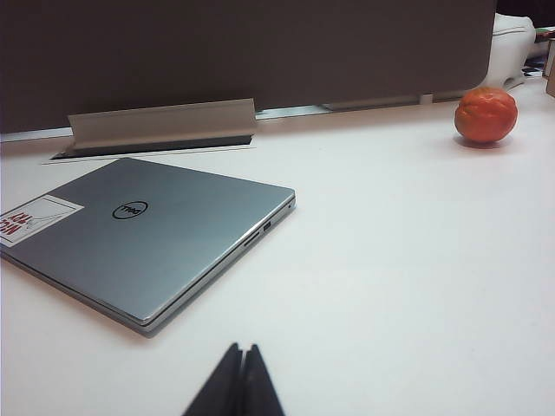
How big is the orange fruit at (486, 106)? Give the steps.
True size ~ 7.4 cm
Opposite edges: (486, 87), (486, 142)
Apparent size = 142 - 87 = 55 px
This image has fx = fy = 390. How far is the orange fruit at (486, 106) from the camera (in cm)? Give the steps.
Depth = focal length * true size / apparent size = 390 * 7.4 / 55 = 52.5 cm
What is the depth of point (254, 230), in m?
0.397
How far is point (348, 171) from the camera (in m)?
0.531
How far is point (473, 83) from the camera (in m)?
0.710
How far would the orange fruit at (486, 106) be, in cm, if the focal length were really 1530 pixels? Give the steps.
Depth = focal length * true size / apparent size = 1530 * 7.4 / 55 = 205.9 cm
